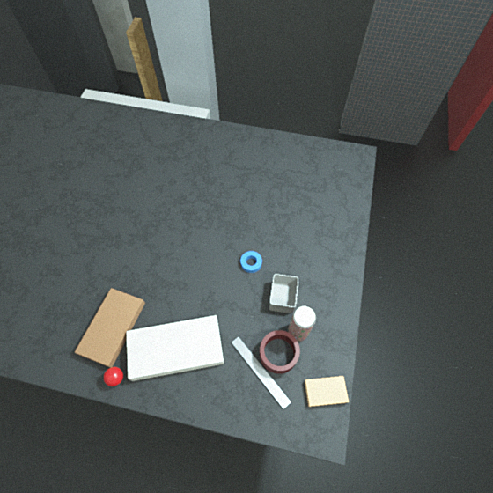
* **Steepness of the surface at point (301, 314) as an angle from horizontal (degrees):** 1
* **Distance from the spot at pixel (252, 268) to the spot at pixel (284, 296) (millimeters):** 115
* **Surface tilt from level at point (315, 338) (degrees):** 0
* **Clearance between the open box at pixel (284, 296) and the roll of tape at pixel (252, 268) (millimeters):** 54
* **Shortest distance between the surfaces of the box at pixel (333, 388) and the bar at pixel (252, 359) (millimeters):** 41
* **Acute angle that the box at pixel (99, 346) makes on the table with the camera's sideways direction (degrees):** 70
